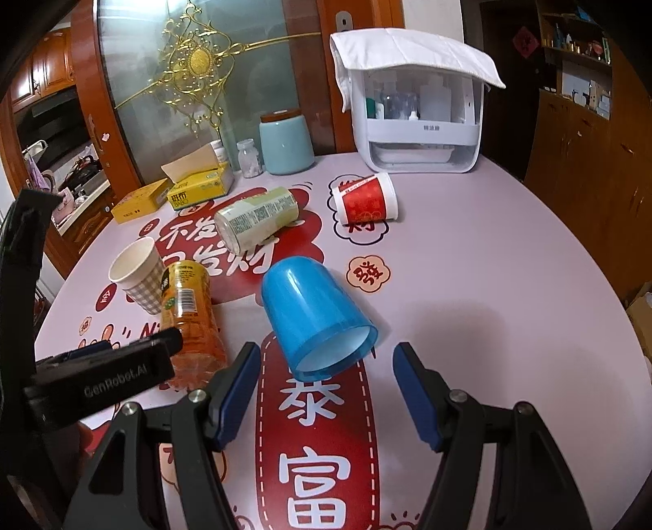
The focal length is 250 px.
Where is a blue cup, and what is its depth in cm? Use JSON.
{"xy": [315, 316], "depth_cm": 17.4}
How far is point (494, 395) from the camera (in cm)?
16.6
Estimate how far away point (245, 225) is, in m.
0.29
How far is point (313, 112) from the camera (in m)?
0.52
